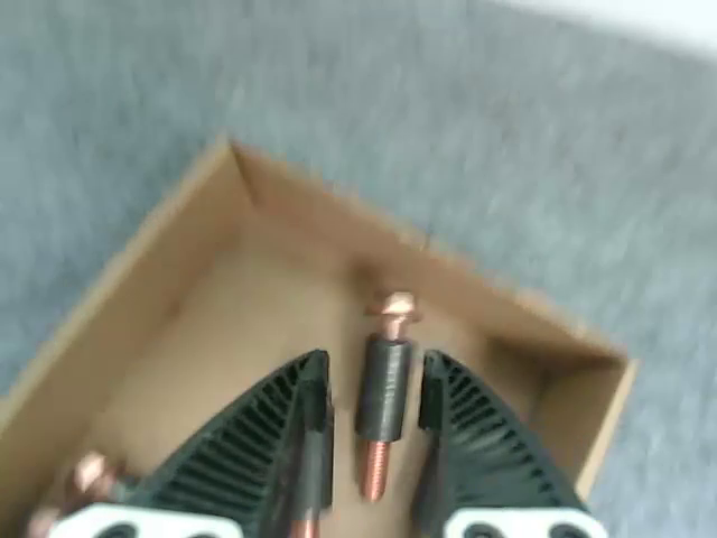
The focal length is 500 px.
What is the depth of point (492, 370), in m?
0.204
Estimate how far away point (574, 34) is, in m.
0.260
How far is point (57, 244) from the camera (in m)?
0.207
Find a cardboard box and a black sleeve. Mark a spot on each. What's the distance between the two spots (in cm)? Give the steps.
Cardboard box: pixel (168, 280), depth: about 18.0 cm
Black sleeve: pixel (384, 387), depth: about 18.0 cm
Gap in the image plane: about 8.6 cm
Depth gap = 18.0 - 18.0 = 0.0 cm
Distance = sqrt(gap in the image plane^2 + depth gap^2) = sqrt(8.6^2 + 0.0^2) = 8.6 cm
